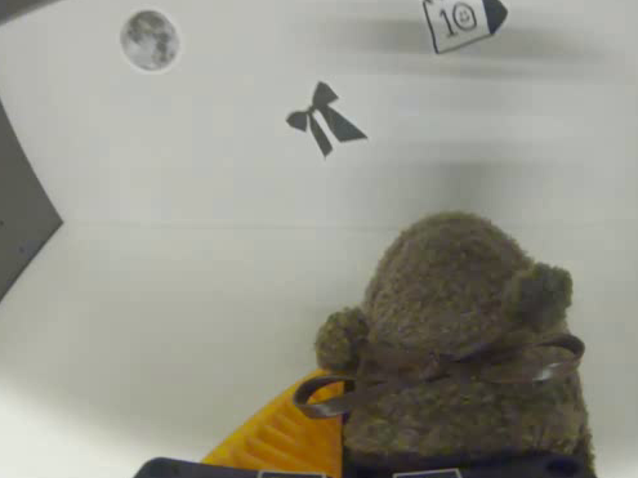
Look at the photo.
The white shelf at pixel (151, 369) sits 21.4 cm from the camera.
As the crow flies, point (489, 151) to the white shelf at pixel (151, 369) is 24.0 cm.
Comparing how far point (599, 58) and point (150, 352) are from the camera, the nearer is point (599, 58).
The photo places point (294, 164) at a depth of 24.4 cm.
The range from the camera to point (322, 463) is 8.8 cm.
